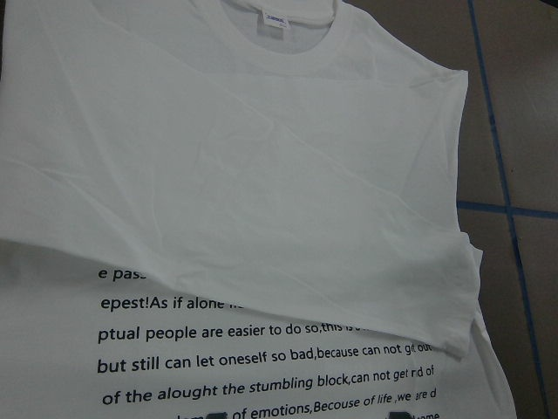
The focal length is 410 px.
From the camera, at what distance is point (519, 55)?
2.094ft

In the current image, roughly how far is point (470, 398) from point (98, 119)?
0.447m

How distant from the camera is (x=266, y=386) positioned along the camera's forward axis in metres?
0.335

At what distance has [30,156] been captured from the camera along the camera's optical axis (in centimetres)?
30.6

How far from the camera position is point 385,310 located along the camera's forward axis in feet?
1.321

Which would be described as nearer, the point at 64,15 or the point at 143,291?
the point at 143,291

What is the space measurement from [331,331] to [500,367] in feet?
0.701

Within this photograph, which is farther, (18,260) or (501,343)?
(501,343)

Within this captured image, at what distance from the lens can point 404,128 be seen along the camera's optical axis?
48.1cm

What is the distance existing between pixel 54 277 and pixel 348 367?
0.256 metres

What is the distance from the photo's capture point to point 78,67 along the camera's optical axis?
13.42 inches

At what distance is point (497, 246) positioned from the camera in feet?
1.644

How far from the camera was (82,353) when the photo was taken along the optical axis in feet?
0.945

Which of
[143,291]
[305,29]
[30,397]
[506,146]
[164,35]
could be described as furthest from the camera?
[506,146]

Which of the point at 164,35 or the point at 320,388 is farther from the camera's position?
the point at 164,35

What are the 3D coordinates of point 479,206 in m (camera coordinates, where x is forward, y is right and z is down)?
(0.506, 0.250, -0.007)

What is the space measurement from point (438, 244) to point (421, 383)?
146 millimetres

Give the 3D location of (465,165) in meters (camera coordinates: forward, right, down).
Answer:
(0.515, 0.236, -0.059)

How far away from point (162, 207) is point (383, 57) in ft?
1.101

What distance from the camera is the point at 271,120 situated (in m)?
0.408

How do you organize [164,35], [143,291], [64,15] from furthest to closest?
[164,35] > [64,15] > [143,291]

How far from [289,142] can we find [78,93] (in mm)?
194

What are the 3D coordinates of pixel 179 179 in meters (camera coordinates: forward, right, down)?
(0.351, -0.087, -0.028)
